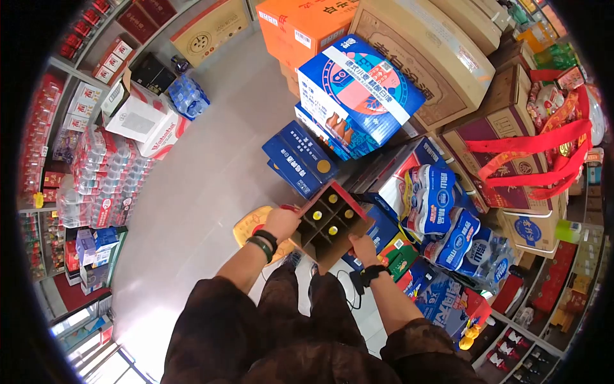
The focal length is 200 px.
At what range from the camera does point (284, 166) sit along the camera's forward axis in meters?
0.780

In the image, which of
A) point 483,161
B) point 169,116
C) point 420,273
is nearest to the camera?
point 483,161

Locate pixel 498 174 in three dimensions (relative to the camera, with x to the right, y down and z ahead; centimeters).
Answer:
(57.6, -5.6, 38.1)

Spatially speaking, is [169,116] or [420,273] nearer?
[420,273]

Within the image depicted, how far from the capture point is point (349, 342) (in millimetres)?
450

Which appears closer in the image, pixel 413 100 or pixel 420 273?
pixel 413 100

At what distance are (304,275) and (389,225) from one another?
63.2cm

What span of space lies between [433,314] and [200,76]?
195.1cm

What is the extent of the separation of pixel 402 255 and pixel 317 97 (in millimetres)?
611

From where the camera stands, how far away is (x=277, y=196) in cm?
119.2

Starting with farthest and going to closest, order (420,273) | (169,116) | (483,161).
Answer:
(169,116) > (420,273) > (483,161)

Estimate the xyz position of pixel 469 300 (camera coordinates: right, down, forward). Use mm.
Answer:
(535, 366, 409)

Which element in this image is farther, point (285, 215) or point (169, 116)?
point (169, 116)

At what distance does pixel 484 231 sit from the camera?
519 millimetres

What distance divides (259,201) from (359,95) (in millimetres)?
939

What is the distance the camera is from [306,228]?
0.793m

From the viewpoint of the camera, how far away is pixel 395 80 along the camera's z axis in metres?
0.415

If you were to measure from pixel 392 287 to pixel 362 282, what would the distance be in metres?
0.118

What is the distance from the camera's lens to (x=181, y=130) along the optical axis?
1.174 meters

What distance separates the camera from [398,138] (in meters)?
0.786

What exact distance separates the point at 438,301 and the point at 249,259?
689 millimetres

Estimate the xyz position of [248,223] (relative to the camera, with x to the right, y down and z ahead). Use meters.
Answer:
(-0.294, 0.158, 0.949)

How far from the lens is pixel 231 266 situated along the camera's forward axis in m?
0.330
